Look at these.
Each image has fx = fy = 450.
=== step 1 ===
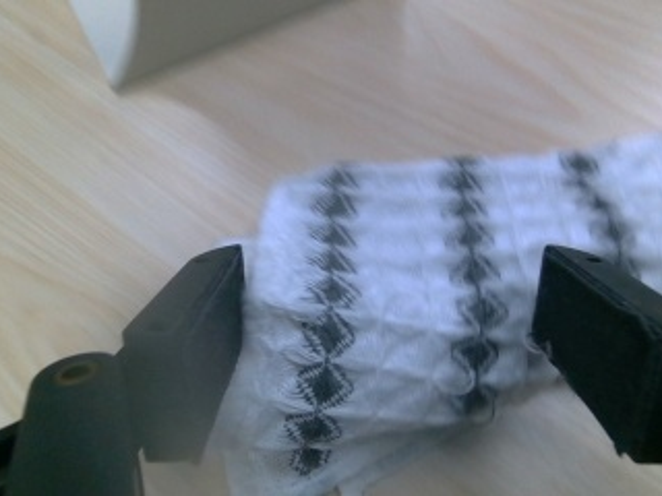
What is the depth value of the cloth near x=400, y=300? 4.6in
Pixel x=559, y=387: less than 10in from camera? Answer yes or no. yes
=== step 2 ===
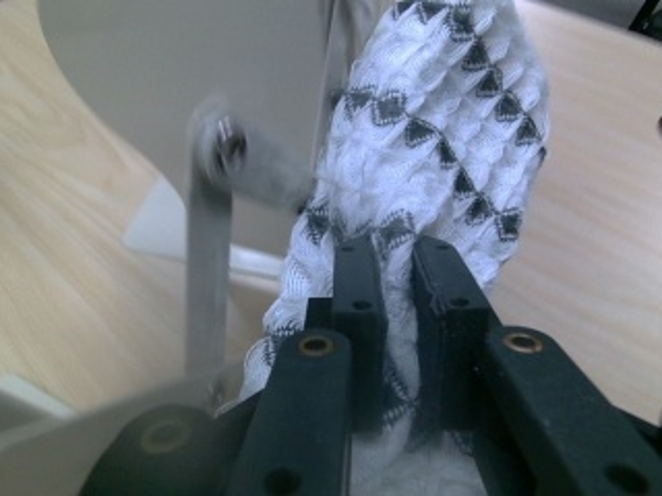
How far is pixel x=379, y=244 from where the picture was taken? 4.1in
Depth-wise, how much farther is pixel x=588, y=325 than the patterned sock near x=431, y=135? 3.8in
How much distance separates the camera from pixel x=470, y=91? 5.1in
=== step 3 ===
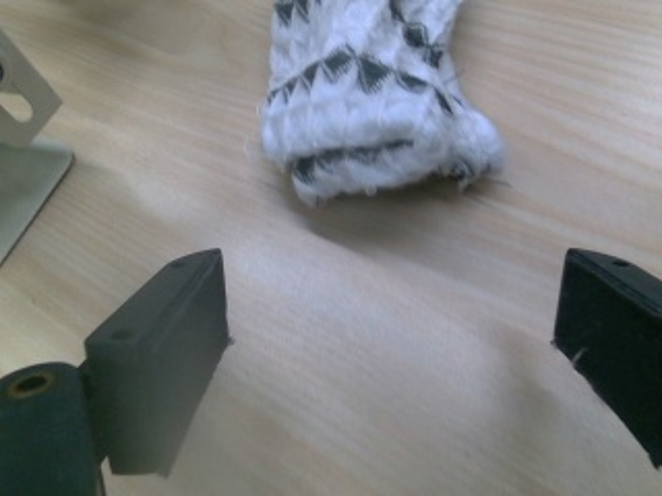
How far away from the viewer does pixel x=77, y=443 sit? 2.0in
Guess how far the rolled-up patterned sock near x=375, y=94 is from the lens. 4.9in
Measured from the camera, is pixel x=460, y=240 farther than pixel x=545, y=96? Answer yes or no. no
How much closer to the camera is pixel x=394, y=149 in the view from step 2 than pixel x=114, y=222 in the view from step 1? 1.7in
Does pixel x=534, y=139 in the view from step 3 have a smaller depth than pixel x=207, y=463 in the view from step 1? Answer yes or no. no
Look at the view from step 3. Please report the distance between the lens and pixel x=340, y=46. 5.2in
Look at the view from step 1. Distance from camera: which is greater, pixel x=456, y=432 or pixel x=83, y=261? pixel x=83, y=261
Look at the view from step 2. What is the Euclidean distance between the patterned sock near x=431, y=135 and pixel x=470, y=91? 1.0in
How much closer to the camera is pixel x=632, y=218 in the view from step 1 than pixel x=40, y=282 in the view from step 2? 5.1in
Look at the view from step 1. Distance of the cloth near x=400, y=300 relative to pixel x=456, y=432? 1.5in
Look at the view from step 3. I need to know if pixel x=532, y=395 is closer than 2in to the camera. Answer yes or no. no
